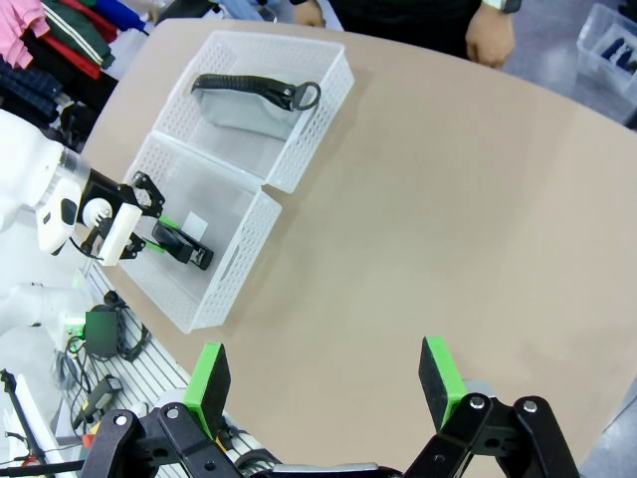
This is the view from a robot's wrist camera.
<question>Is the gap between the camera and the grey pouch near (244,106) smaller than 90 cm?</question>
<answer>yes</answer>
<question>Identify whichever of the spot at pixel (249,347) and the spot at pixel (161,318) lies farther from the camera.</question>
<answer>the spot at pixel (161,318)</answer>
<question>Depth reading at the spot at pixel (287,88)?</question>
<answer>43.2 cm</answer>
<question>what depth is the spot at pixel (574,88) at</question>
<answer>112.8 cm</answer>
<question>Tell me how far into the scene the spot at pixel (78,146) sits, measured from the camera.</question>
<answer>261.2 cm</answer>
<question>Tell me which of the spot at pixel (100,324) and the spot at pixel (71,23) is more distant from the lens.</question>
<answer>the spot at pixel (71,23)</answer>
<question>Not the pixel distance, the real one: how far is the spot at pixel (100,324) from the spot at pixel (71,23)?</question>
<answer>140.4 cm</answer>
